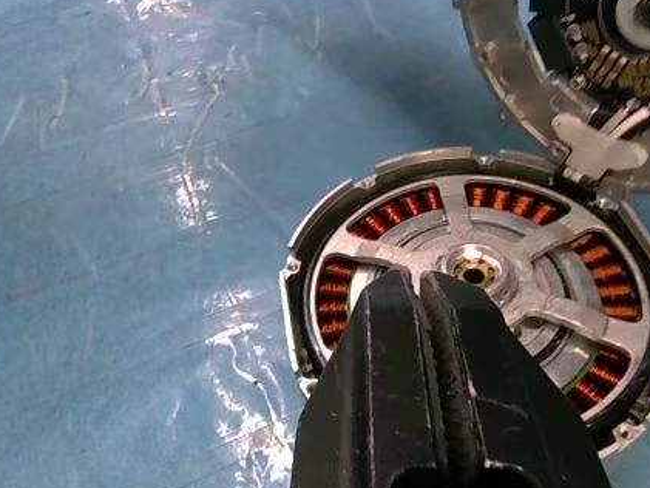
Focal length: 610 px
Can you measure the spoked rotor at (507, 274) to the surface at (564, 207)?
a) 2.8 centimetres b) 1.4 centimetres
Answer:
a
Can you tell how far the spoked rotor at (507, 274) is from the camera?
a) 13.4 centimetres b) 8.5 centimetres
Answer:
a
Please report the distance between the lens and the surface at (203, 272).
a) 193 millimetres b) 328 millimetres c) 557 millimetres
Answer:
a
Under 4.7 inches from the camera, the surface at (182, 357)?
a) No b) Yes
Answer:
a
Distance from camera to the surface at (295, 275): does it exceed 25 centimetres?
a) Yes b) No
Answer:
b
